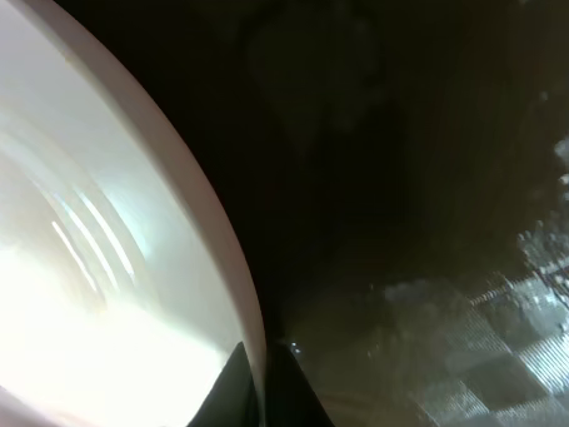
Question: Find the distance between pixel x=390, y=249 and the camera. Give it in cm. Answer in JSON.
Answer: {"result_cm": 8.2}

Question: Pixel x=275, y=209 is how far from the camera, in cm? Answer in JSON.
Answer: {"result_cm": 8.6}

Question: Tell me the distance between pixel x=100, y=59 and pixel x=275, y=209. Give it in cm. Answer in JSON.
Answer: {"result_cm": 4.6}

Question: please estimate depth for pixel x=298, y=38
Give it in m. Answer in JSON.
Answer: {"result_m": 0.069}

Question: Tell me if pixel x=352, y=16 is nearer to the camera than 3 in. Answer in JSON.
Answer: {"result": true}

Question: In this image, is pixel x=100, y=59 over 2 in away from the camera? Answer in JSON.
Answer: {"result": true}

